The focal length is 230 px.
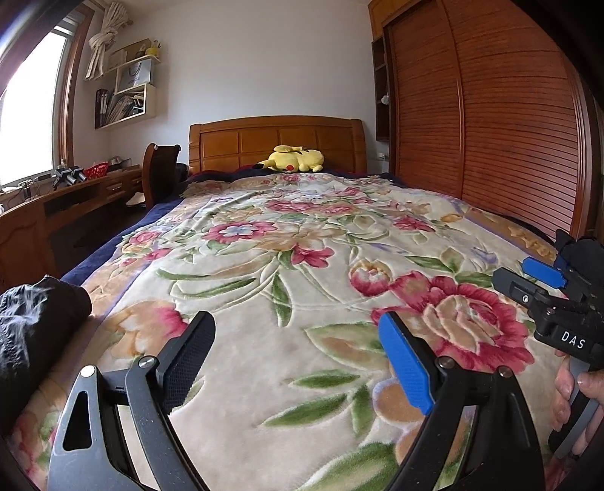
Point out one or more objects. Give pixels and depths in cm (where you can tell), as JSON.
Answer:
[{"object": "floral blanket", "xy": [302, 242], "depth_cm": 54.6}, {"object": "wooden headboard", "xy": [276, 142], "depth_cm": 160.9}, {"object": "yellow plush toy", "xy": [293, 159], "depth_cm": 147.2}, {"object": "crumpled black garment", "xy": [34, 325]}, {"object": "slatted wooden wardrobe", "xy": [491, 121]}]

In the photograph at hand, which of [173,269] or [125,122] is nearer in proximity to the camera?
[173,269]

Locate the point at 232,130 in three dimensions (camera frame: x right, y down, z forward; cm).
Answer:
(-48.9, -94.0, 154.4)

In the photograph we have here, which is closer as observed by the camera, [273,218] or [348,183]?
[273,218]

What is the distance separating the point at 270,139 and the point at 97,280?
5.096ft

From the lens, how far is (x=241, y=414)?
0.174 meters

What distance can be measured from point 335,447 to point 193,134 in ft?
6.354

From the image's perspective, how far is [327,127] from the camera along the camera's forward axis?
1.626 m

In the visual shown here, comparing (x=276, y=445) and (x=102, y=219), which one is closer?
(x=276, y=445)

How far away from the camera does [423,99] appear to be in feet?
3.301

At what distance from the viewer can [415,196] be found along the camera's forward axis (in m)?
0.865

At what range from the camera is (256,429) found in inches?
6.31

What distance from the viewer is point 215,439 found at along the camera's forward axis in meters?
0.146

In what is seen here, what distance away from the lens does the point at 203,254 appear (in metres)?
0.483

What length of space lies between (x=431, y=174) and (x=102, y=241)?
1794mm

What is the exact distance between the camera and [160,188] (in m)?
1.081

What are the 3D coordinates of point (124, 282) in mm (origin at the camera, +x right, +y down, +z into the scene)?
(-344, 57, 371)

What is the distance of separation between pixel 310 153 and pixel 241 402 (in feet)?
5.155
